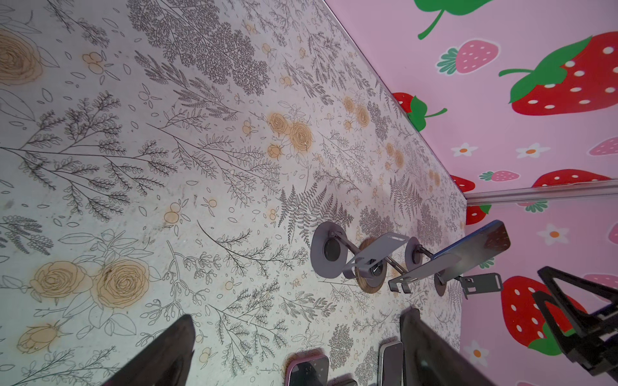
**How far forward must the end effector still travel before its fingertips come level with the phone near 307,370? In m, please.**
Approximately 0.11m

**alignment move for the phone near 307,370? In m, please.**
Right by 0.01m / down by 0.24m

